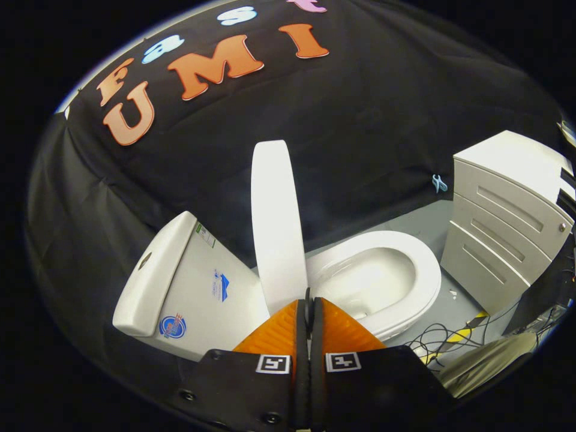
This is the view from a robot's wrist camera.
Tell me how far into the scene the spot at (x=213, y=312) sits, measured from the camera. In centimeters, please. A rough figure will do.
Relative to the camera, the spot at (x=213, y=312) sits at a depth of 32 cm.
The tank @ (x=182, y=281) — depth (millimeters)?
The range from the camera to the tank @ (x=182, y=281) is 307 mm.
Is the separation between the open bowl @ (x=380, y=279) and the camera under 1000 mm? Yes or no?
Yes.
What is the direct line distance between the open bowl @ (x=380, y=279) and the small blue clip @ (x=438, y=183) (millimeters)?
Measured in 3D, the distance from the open bowl @ (x=380, y=279) to the small blue clip @ (x=438, y=183) is 938 mm.
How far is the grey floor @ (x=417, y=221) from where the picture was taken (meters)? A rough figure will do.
The distance between the lens and the grey floor @ (x=417, y=221) is 0.98 m.
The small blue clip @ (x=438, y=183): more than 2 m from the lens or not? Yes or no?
No.
